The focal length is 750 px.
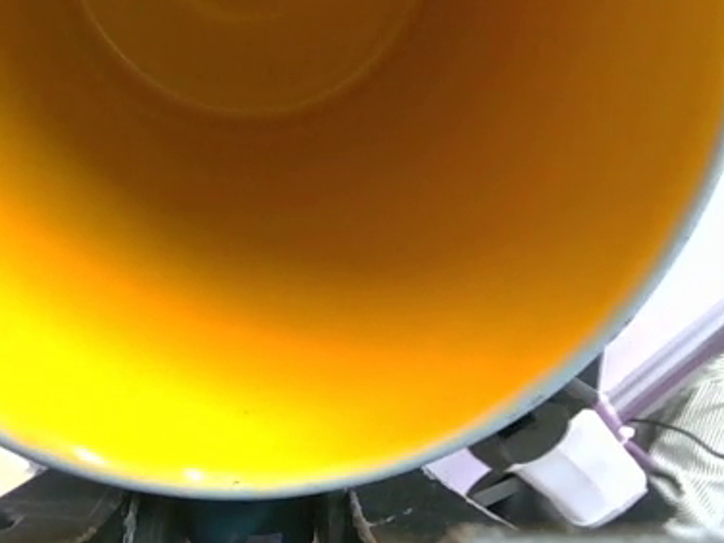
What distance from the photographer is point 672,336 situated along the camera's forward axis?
0.752 meters

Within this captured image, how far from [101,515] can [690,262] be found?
0.736m

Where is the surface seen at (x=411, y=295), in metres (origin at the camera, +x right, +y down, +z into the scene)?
(0.006, 0.003, 0.091)

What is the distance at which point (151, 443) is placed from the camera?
73 mm

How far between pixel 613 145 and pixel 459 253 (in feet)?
0.072

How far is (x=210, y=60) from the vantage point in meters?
0.155

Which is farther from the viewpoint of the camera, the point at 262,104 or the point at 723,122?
the point at 262,104

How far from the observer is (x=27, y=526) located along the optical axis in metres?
0.068

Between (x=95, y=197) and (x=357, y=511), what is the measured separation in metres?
0.058

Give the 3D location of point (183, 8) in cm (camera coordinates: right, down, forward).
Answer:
(-3.7, -5.5, 15.2)

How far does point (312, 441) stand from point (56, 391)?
2.6cm

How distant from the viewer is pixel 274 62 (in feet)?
0.512

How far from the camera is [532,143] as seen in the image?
9.2 centimetres

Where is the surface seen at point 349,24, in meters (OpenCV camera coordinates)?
(-0.003, -0.051, 0.154)

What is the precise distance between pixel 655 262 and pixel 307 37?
0.340ft

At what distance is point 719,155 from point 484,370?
30mm

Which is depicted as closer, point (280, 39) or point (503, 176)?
point (503, 176)

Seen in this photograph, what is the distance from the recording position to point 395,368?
8.2cm

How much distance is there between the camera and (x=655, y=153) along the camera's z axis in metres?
0.074

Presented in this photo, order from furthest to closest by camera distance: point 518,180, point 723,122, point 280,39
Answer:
point 280,39 → point 518,180 → point 723,122

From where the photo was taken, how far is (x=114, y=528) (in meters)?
0.070

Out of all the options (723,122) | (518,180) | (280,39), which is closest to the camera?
(723,122)

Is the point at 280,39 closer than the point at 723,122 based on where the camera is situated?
No
